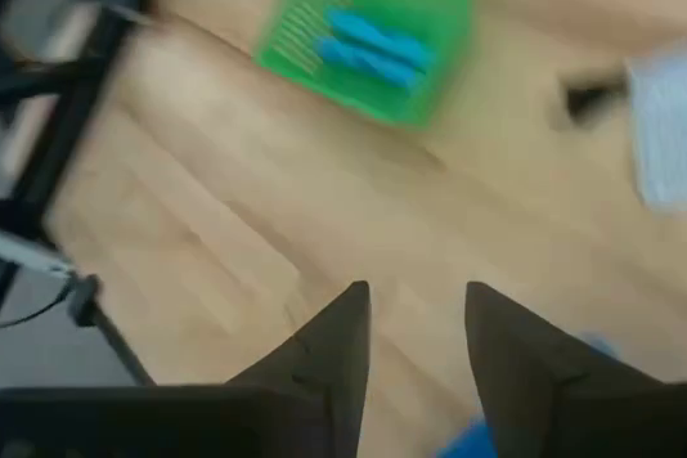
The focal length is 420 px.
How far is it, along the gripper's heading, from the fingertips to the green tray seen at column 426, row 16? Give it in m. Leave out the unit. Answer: 0.27
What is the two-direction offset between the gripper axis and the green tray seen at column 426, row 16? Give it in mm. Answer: right: 25, up: 99
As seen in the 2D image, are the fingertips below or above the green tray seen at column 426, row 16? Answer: below
